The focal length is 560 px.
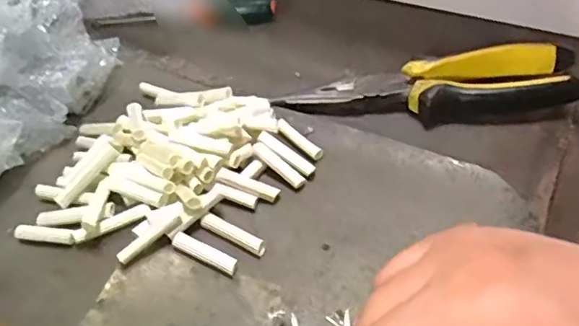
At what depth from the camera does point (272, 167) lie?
0.32m

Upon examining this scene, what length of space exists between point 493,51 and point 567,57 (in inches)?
1.83

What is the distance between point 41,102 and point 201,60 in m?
0.12

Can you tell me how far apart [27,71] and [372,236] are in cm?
24.5

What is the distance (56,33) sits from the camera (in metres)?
0.37

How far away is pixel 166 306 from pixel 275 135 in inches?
4.66

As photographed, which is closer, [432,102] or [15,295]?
[15,295]

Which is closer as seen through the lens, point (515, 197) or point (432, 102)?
point (515, 197)

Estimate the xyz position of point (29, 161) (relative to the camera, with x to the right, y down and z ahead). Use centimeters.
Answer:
(-16.2, -0.1, 35.0)

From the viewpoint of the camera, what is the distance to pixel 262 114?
0.34m

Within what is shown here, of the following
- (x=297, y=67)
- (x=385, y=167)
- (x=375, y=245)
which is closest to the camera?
(x=375, y=245)

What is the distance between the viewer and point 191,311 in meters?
0.27

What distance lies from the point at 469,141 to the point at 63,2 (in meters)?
0.27

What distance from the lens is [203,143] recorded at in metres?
0.32

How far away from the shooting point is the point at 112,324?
0.27m

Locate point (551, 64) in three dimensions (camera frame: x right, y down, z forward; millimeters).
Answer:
(164, -62, 350)

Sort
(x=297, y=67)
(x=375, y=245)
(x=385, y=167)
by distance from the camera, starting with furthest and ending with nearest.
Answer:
(x=297, y=67)
(x=385, y=167)
(x=375, y=245)

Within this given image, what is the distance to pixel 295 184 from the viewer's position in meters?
0.32

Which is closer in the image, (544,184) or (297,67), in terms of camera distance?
(544,184)

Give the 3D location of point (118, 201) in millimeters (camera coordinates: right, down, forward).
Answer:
(-97, 22, 318)

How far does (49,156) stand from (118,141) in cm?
5.1

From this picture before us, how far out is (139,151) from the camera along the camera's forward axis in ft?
1.09

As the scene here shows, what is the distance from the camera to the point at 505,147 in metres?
0.33
